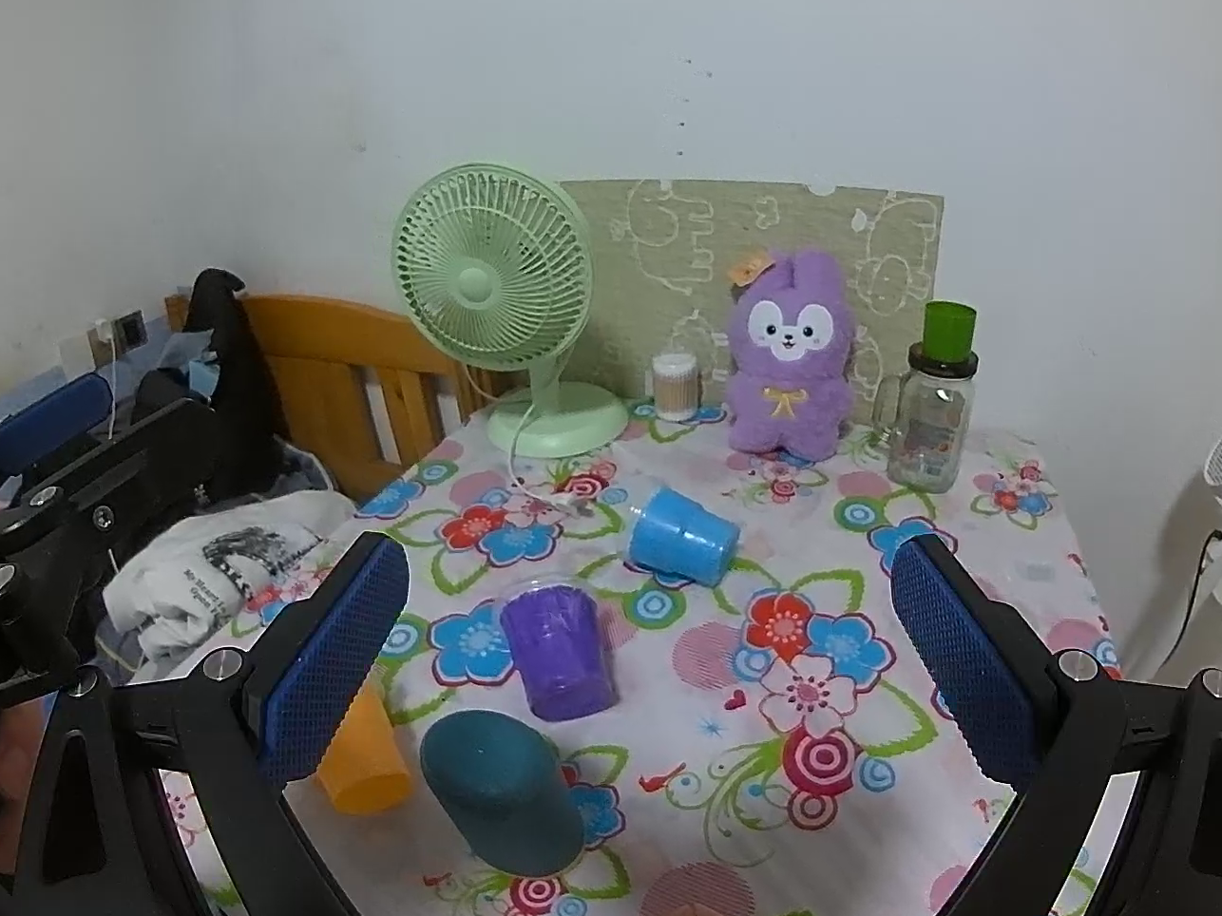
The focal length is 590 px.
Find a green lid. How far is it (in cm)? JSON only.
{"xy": [949, 333], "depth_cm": 49.3}
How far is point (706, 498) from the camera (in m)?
0.566
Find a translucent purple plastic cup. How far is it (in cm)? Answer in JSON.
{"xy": [559, 644], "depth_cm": 32.8}
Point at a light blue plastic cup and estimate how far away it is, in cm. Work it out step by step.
Position in the image: (684, 537)
Edges: (633, 521), (730, 563)
Size in the image = √((730 - 633)² + (563 - 521)²) = 106 px
Physical size ≈ 8.2 cm
Distance from the camera = focal length · physical size / size in the image = 590 · 8.2 / 106 = 45.6 cm
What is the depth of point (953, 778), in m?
0.257
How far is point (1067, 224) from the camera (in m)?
0.528
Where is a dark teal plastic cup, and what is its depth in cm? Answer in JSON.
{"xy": [502, 787], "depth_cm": 19.0}
